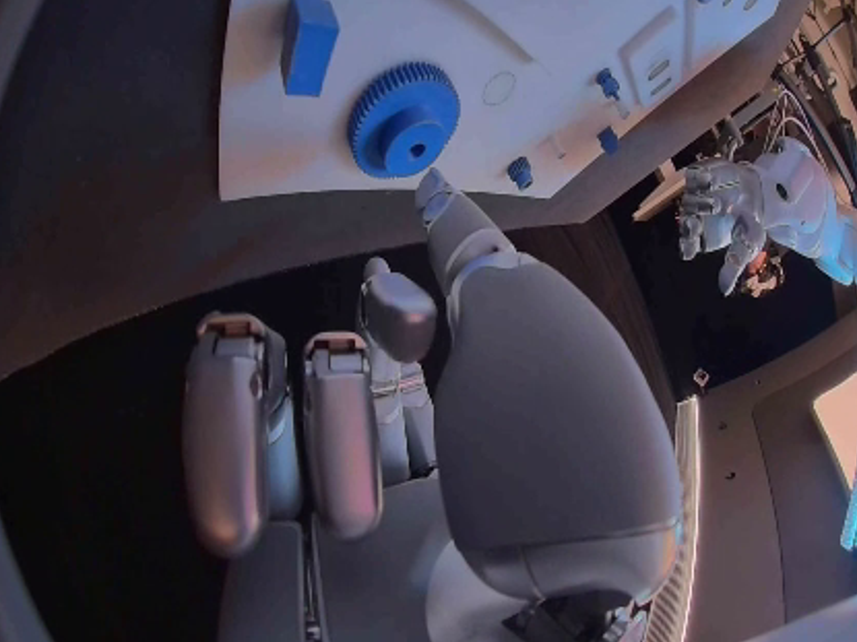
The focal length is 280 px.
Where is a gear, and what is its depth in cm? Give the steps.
Pixel: (401, 122)
Edge pixels: (358, 166), (447, 77)
Size in pixels = sqrt((447 - 358)^2 + (166 - 77)^2) = 126 px
Real size ≈ 5.7 cm
Distance = focal length * real size / size in pixels = 280 * 5.7 / 126 = 12.7 cm
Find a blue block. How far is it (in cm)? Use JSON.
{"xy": [310, 38], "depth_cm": 5.7}
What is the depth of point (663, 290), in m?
2.35
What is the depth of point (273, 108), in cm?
9.2
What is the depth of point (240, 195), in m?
0.12
